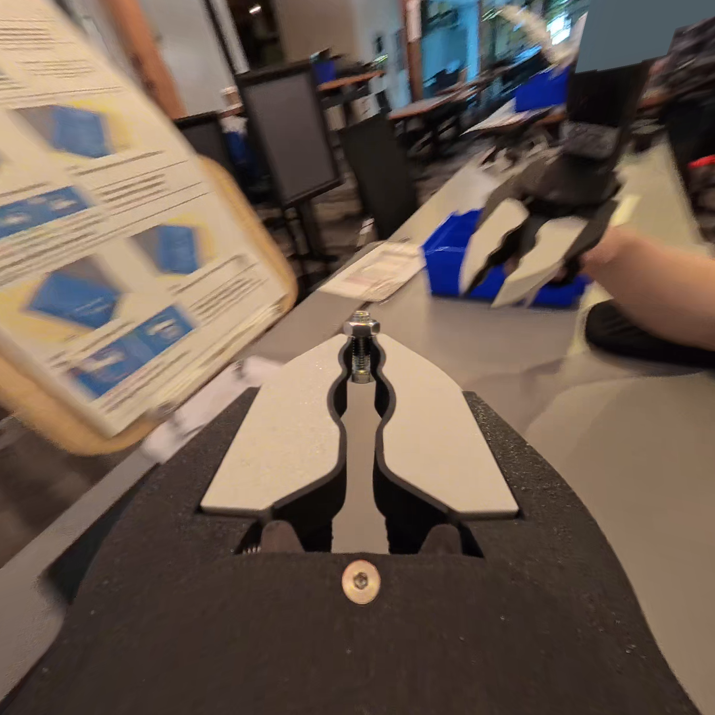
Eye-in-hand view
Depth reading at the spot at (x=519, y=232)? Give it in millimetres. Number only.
260
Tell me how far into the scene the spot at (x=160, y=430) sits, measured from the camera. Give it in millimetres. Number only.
525
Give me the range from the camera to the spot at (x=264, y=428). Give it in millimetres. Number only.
82
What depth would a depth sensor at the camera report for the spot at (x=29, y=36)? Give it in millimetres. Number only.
350
